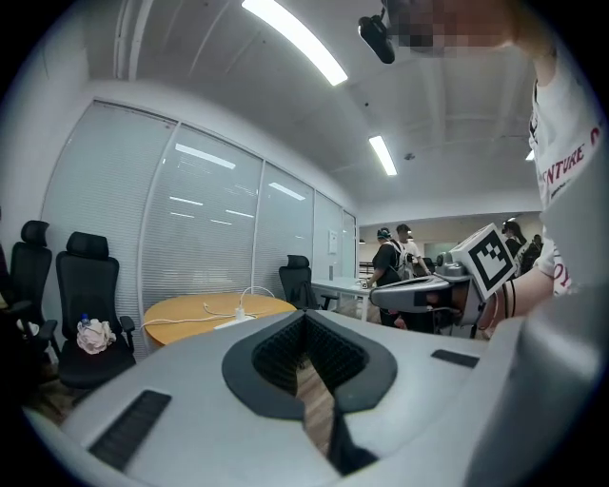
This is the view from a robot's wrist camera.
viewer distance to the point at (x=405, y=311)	0.5 ft
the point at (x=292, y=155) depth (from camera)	6.9 ft
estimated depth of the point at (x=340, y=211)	10.5 ft
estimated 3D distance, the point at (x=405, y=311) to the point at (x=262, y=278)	5.3 ft
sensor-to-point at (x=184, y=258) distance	3.4 ft
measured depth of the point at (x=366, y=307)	4.9 ft
